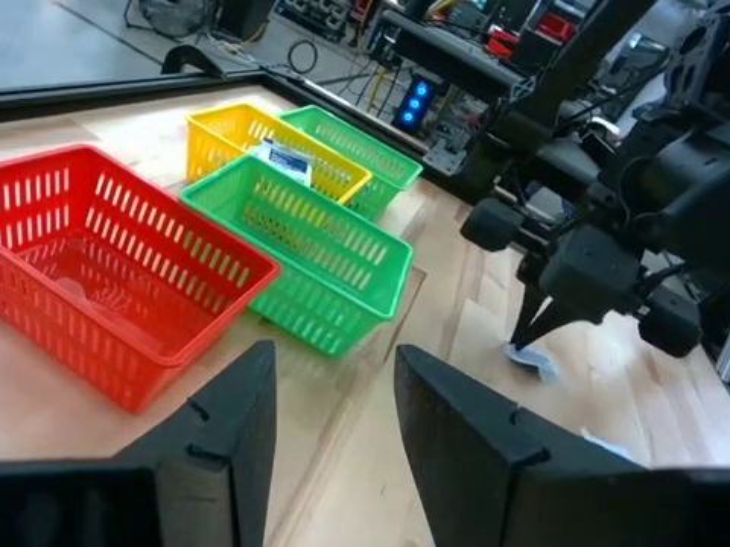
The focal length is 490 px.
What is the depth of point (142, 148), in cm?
48.3
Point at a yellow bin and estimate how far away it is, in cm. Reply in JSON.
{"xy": [233, 126], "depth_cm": 51.7}
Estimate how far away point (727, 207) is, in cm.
26.8
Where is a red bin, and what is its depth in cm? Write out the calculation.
Position in the image: (84, 256)
Edge pixels: (21, 331), (135, 175)
Span in the image = √((135 - 21)² + (331 - 175)²) = 193 px
True span ≈ 11.9 cm
Depth = focal length × true span / span in the image = 490 × 11.9 / 193 = 30.2 cm
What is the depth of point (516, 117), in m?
0.652
